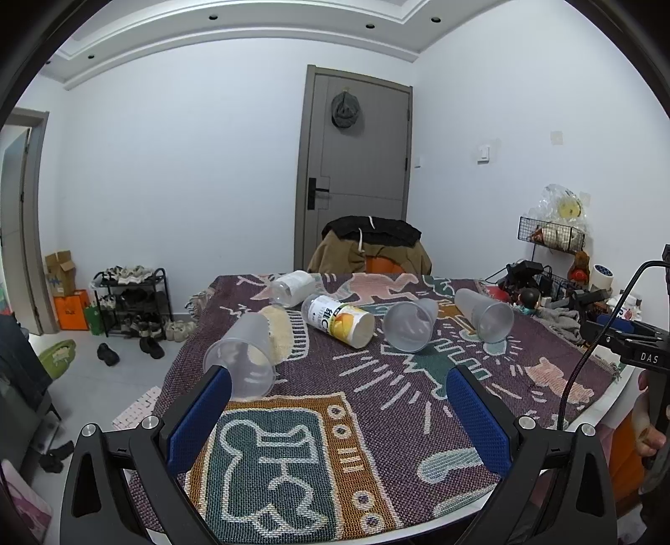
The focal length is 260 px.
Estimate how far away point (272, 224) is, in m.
1.792
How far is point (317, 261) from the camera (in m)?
1.272
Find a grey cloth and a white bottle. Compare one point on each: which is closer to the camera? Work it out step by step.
Grey cloth: pixel (345, 108), depth ≈ 149.9 cm
White bottle: pixel (345, 322), depth ≈ 41.1 cm
Depths: 41.1 < 149.9
Answer: white bottle
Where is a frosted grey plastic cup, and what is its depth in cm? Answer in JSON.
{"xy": [492, 318], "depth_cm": 43.9}
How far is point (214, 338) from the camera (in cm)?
38.0
